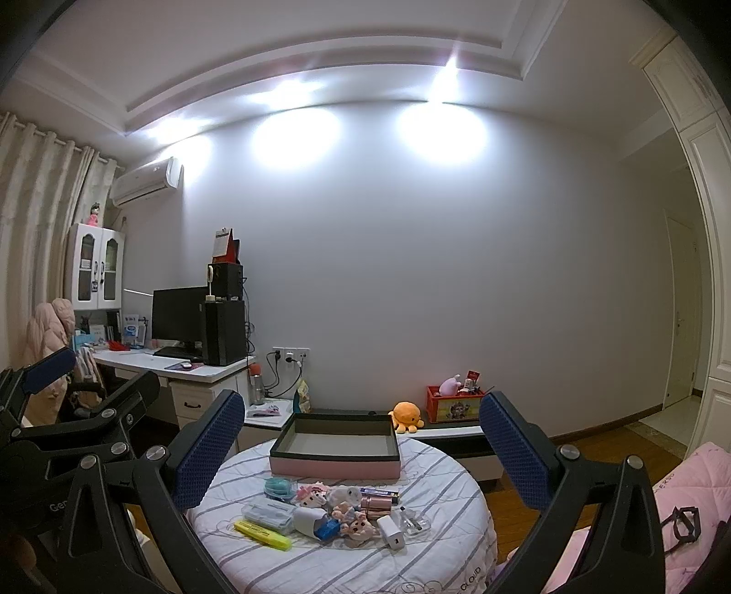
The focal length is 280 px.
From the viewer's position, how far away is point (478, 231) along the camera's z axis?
5.354ft

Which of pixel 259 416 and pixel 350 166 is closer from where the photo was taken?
pixel 259 416

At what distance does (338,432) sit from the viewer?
0.746 m

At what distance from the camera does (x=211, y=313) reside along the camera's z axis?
1419 mm

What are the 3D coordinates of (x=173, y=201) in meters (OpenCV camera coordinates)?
(-1.510, -0.915, 1.801)

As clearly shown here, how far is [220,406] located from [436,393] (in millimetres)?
1662

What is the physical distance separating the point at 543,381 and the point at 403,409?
1076 mm

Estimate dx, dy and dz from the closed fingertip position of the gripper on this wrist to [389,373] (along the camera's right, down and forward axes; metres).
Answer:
(0.187, 0.328, 1.567)

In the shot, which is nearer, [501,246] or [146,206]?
[501,246]

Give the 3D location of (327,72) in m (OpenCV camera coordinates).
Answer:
(-0.203, -1.556, 1.319)

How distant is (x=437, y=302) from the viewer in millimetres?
1665

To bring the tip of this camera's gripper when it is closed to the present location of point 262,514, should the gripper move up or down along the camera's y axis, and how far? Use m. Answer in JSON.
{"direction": "down", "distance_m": 0.292}

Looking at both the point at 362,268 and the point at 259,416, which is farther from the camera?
the point at 362,268

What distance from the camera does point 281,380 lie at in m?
1.734

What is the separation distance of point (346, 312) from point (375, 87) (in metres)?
1.590

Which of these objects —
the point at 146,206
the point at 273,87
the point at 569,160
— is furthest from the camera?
the point at 146,206

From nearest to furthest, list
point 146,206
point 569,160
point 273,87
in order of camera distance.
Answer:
point 273,87, point 569,160, point 146,206

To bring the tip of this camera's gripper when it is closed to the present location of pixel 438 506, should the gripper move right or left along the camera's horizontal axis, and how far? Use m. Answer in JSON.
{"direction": "right", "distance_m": 0.144}

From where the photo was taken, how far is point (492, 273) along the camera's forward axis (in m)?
1.635

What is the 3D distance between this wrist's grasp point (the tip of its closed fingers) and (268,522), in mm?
391

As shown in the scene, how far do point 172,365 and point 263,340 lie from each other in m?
0.625

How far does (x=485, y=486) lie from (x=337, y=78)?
2.719 metres

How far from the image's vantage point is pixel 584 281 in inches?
62.09

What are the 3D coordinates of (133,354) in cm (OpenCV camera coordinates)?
(-163.2, 29.8, 154.2)

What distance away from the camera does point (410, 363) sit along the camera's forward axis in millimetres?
1686

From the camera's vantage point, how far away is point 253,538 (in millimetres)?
317

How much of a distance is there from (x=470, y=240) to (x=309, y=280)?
3.429 feet
